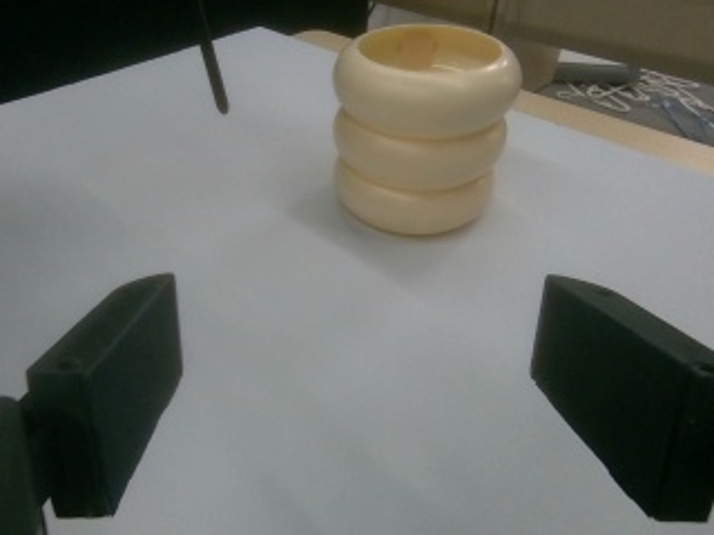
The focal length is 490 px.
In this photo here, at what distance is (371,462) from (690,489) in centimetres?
14.2

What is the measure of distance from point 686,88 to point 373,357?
8.158 ft

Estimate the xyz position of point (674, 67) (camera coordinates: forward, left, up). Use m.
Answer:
(1.401, -0.861, 0.545)

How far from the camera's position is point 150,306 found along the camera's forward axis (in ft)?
0.272

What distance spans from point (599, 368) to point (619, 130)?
459 mm

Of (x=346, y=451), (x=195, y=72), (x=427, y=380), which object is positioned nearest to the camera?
(x=346, y=451)

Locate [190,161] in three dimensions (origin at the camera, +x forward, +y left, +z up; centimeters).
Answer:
(35.9, 12.7, 8.1)

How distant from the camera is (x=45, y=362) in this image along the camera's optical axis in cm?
6.3

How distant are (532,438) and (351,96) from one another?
0.610 feet

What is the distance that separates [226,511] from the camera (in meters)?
0.179

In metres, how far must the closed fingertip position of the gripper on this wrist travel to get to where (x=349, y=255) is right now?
0.178

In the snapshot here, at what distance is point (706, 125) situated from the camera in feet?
6.299

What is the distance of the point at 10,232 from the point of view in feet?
0.949

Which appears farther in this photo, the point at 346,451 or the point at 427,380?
the point at 427,380

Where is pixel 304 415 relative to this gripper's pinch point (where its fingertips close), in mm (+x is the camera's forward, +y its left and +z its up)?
(98, 21, -58)

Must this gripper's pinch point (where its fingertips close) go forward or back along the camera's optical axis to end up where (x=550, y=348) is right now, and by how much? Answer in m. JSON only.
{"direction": "back", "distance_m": 0.021}

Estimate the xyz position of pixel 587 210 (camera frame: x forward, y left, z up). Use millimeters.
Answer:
(333, -150, 37)

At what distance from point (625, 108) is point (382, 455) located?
2.198m

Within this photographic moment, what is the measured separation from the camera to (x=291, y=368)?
0.228m

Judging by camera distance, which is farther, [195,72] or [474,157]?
[195,72]

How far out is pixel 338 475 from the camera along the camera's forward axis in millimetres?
192

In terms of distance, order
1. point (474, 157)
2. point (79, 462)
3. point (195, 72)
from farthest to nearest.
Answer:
1. point (195, 72)
2. point (474, 157)
3. point (79, 462)

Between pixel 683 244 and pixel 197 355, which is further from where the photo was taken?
pixel 683 244

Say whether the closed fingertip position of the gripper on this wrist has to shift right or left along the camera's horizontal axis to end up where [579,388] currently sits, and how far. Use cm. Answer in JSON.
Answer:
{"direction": "right", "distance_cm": 3.9}

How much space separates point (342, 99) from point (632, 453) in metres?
0.231

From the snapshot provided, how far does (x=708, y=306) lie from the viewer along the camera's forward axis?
271mm

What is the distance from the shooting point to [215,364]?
0.227 metres
